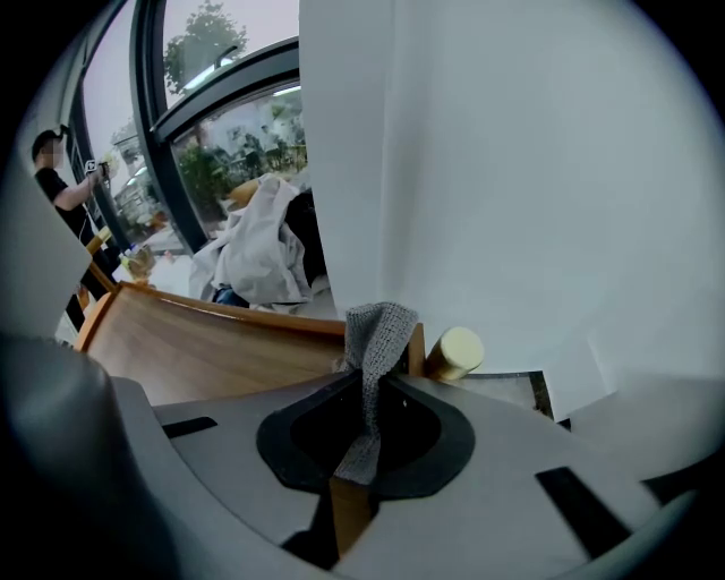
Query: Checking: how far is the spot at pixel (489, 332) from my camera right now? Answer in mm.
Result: 385 millimetres
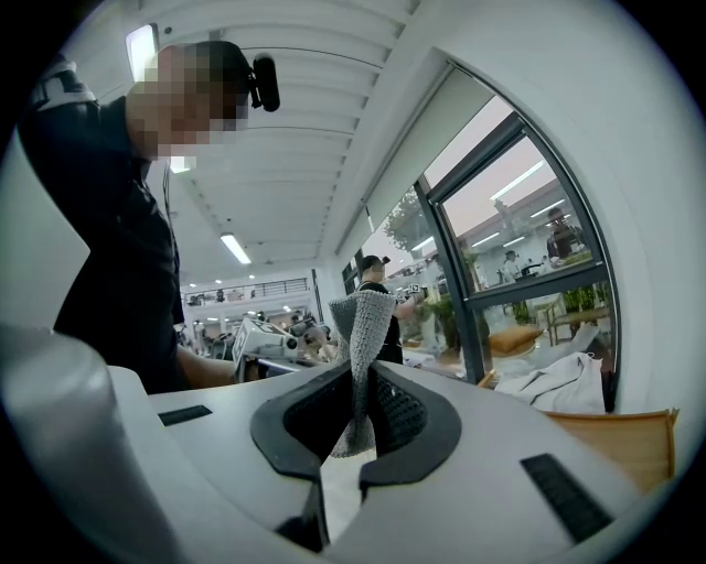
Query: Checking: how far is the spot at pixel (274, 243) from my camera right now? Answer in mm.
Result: 3180 millimetres
